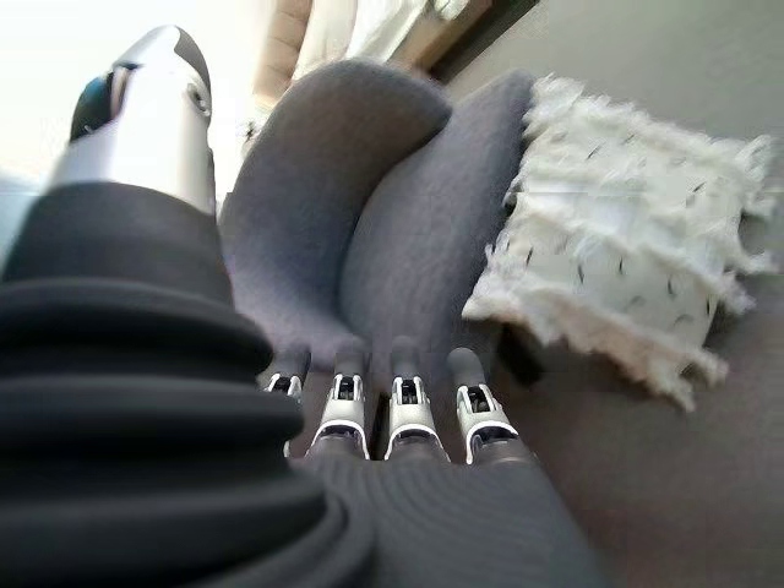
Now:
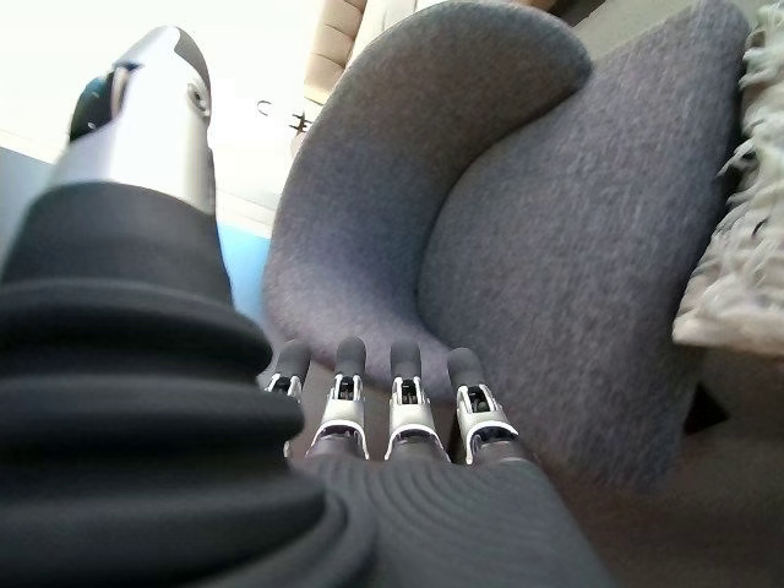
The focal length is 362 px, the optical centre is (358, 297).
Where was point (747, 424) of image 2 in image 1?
[559, 379]
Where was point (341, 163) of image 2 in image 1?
[270, 182]
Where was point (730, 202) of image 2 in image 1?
[504, 223]
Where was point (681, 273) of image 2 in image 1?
[476, 272]
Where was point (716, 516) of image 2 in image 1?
[540, 447]
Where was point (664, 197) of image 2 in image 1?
[464, 223]
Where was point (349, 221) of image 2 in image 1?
[278, 230]
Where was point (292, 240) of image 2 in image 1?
[232, 248]
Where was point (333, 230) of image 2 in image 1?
[264, 238]
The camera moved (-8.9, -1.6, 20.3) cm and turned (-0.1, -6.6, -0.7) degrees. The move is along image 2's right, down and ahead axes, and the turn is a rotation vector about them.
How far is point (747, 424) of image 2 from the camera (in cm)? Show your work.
In image 1: (559, 379)
Lens distortion: too large to triangulate
Depth ~ 58.9 cm
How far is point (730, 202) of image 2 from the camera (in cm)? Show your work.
In image 1: (504, 223)
Lens distortion: too large to triangulate
Depth ~ 39.6 cm
